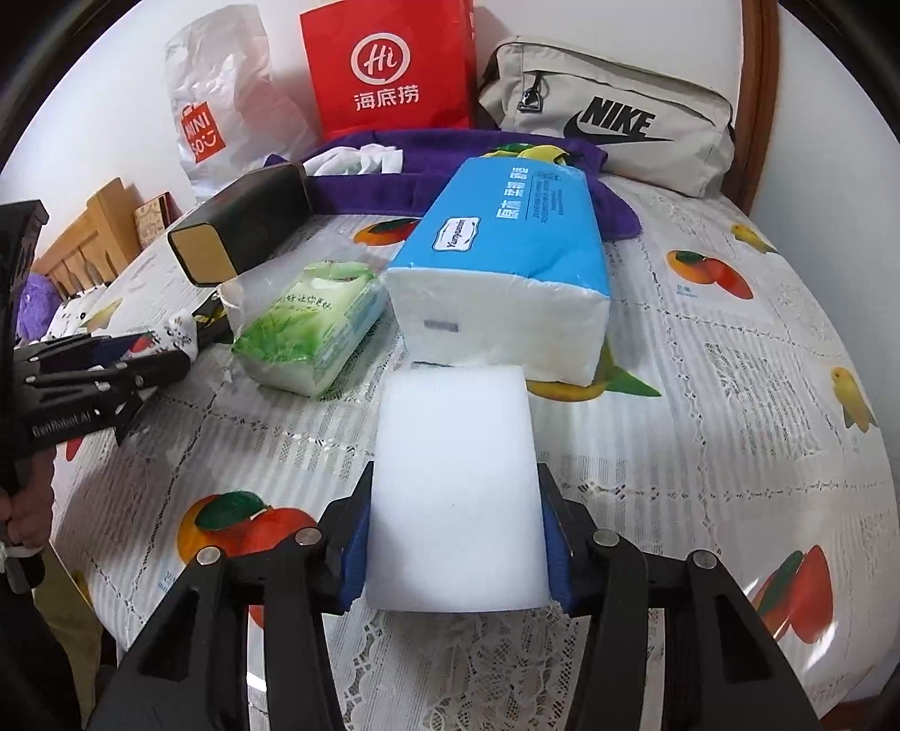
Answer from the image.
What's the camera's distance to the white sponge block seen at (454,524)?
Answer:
Approx. 8.8 centimeters
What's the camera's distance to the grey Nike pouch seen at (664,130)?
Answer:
Approx. 28.4 centimeters
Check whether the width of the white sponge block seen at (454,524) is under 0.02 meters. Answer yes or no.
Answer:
No
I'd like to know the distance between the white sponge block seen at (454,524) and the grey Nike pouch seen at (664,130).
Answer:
Approx. 47.5 centimeters
